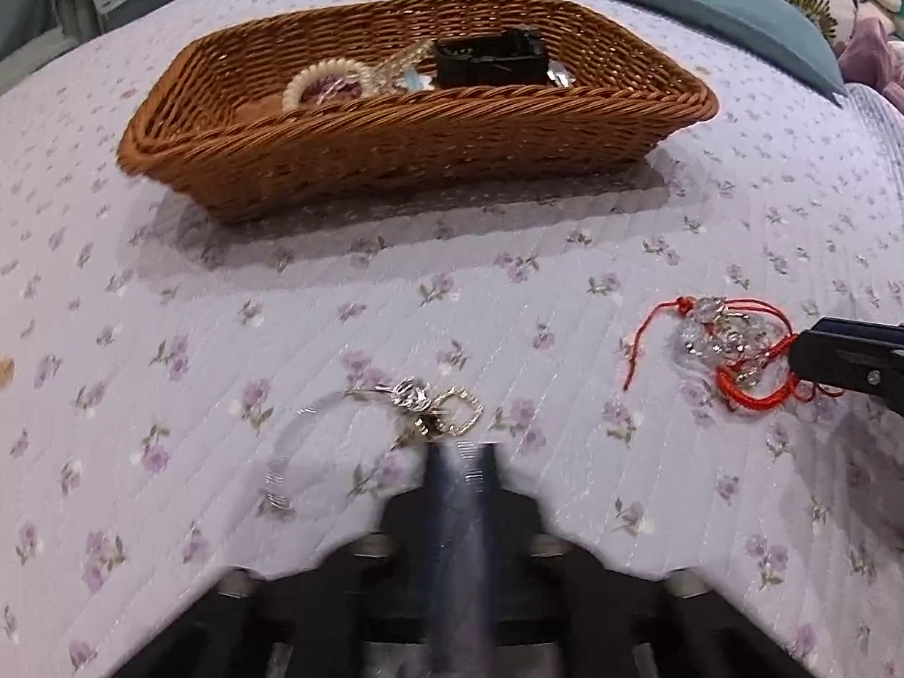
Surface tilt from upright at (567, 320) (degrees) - 90 degrees
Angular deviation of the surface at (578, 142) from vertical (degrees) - 26 degrees
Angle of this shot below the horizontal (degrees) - 52 degrees
